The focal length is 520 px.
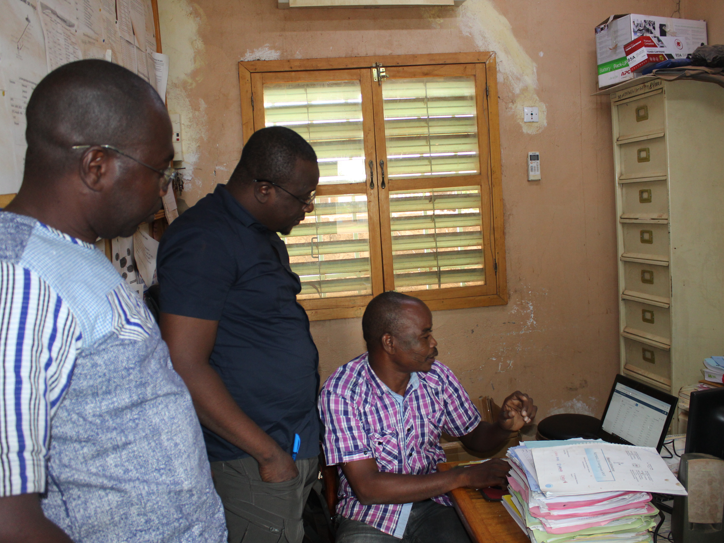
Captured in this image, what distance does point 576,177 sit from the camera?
10.7 ft

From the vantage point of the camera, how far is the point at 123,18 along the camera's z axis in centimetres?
226

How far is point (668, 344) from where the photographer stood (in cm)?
275

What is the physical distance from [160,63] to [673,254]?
2.88 m

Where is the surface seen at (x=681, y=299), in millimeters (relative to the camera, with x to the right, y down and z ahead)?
(1689, 150, 2706)

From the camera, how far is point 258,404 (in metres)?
1.41

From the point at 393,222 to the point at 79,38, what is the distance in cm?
185

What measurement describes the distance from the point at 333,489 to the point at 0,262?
1.45 m

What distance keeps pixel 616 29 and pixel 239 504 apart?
9.96ft

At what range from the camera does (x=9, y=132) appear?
133 cm

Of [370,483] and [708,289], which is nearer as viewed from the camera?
[370,483]

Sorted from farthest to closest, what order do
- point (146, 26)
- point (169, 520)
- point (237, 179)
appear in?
point (146, 26)
point (237, 179)
point (169, 520)

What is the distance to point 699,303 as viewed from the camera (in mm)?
2720

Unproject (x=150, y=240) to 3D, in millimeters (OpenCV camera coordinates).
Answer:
(-936, -139, 2301)

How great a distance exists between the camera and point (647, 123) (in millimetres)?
2794

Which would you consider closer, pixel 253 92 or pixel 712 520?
pixel 712 520

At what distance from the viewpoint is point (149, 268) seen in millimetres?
2238

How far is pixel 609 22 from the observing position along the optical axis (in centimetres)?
291

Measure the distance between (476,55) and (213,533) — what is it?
296 centimetres

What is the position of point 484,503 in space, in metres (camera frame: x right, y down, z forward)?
(0.34, 0.65, 1.44)

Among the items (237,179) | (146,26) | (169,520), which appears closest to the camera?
(169,520)

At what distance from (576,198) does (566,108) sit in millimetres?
567
